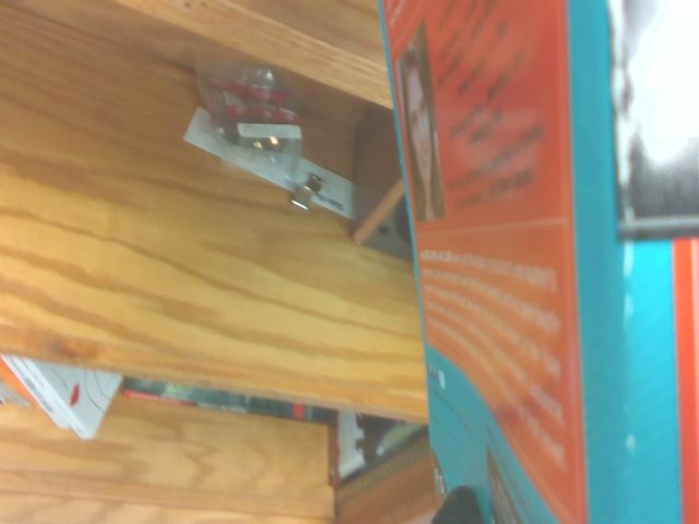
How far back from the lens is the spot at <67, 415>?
Depth: 31.2 inches.

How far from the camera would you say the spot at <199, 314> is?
22.1 inches, roughly.

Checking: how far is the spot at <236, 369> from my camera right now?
Roughly 21.7 inches.

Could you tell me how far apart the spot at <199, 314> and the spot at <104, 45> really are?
Estimated: 11.8 inches.

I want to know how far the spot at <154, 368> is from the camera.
20.4 inches, roughly.

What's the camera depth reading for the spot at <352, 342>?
Maybe 24.5 inches.

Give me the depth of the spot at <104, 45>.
Its depth is about 26.0 inches.

